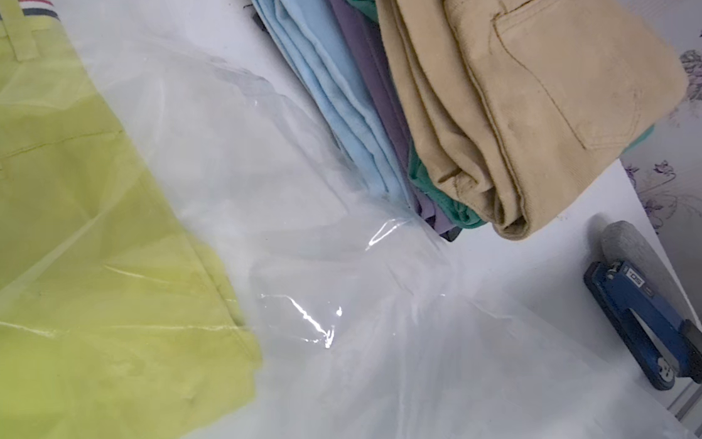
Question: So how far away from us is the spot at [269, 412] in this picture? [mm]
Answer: 296 mm

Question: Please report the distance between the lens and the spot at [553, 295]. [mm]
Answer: 502 mm

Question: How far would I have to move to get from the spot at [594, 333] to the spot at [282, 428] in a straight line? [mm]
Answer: 384 mm

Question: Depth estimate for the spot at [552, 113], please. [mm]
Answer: 344 mm

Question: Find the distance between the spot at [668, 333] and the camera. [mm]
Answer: 515 mm

